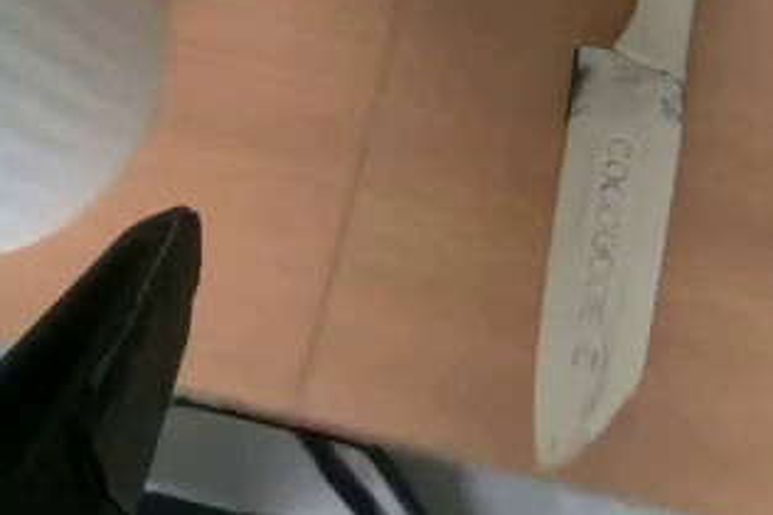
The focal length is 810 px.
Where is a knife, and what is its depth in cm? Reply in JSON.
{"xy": [626, 104], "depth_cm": 32.2}
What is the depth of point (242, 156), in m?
0.347
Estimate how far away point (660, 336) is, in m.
0.320
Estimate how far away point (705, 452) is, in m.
0.312
